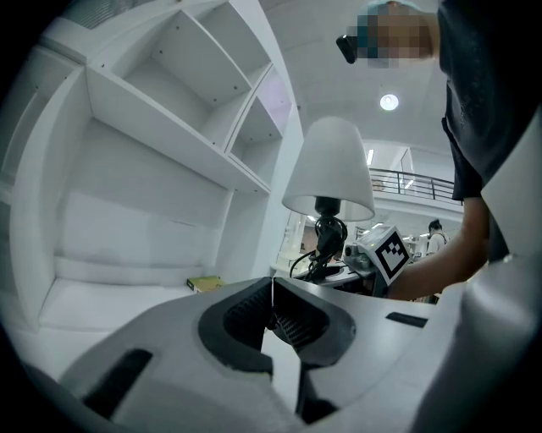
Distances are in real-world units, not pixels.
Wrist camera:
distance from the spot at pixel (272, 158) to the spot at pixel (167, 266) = 0.68 meters.
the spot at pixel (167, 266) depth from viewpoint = 0.42 meters.
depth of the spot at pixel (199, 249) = 0.56 meters.
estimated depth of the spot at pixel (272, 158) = 0.60 meters.
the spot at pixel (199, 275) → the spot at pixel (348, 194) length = 0.68 meters.
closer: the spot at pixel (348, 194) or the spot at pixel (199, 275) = The spot at pixel (348, 194).
